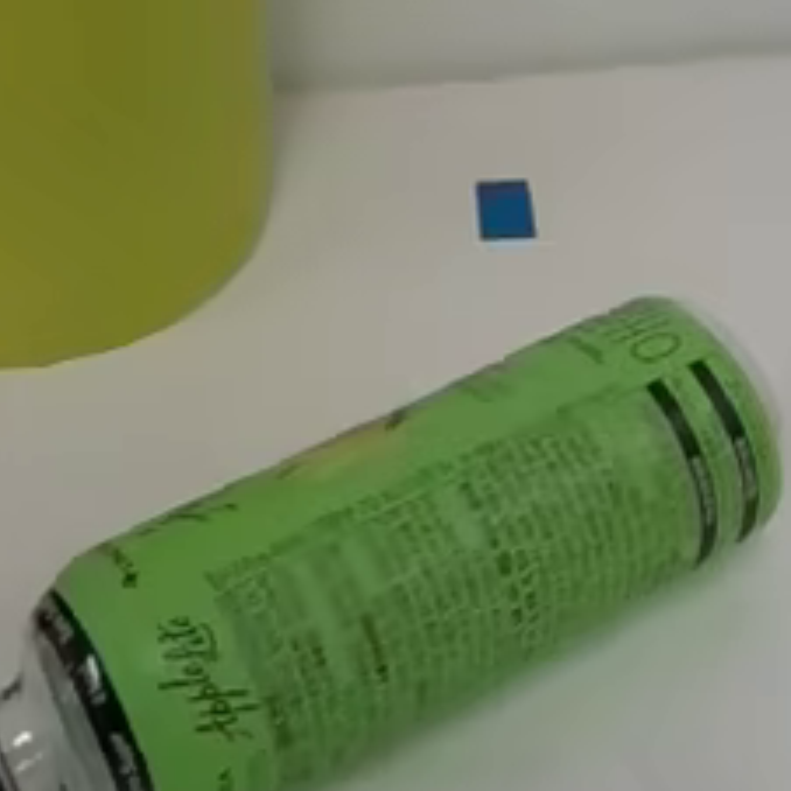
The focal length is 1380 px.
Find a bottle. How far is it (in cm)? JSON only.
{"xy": [232, 659], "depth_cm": 26.3}
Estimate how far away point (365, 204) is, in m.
0.50
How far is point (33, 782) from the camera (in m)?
0.27
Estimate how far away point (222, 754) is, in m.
0.26
